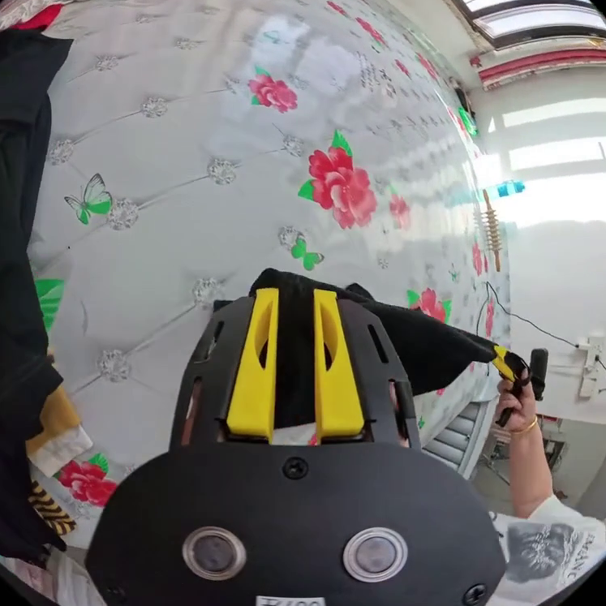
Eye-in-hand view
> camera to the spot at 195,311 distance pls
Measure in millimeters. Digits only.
235
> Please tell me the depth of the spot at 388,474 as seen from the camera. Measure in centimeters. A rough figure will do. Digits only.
5
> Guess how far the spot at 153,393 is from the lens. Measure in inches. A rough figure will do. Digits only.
8
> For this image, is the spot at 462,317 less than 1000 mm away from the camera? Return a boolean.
true
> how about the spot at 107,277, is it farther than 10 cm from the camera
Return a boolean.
true
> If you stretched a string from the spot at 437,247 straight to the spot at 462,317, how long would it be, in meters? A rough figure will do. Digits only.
0.30
